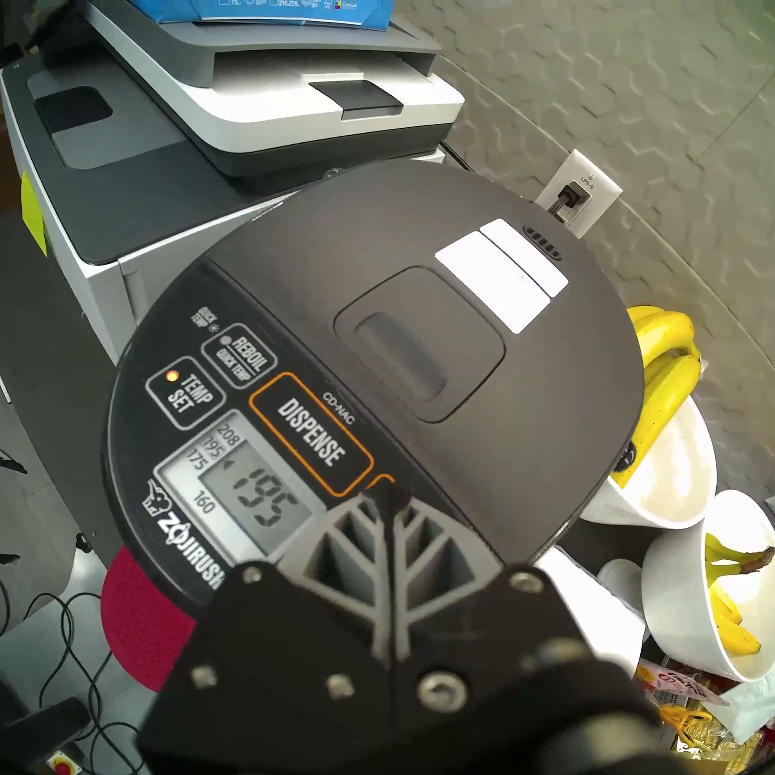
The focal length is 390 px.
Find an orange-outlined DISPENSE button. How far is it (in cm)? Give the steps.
Location: (297, 416)
Opposite edges: (291, 451), (333, 413)
Span in the image = sqrt((333 - 291)**2 + (451 - 413)**2) = 57 px
Real span ~ 1.8 cm
Depth = focal length * real span / span in the image = 390 * 1.8 / 57 = 12.3 cm
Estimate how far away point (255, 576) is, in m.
0.074
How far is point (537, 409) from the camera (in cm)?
16.0
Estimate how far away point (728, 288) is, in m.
0.376
